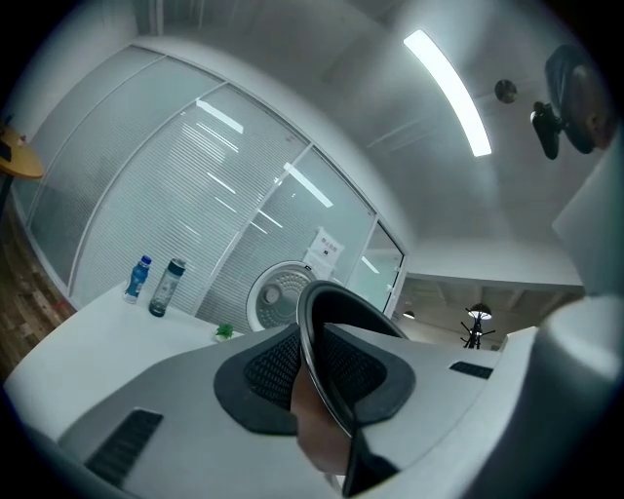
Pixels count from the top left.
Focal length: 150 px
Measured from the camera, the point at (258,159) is 104 centimetres away.
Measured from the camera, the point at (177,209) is 77 centimetres away.
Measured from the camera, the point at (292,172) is 119 centimetres away.
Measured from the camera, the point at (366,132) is 151 centimetres away.
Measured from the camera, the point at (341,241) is 145 centimetres away.
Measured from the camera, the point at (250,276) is 103 centimetres away.
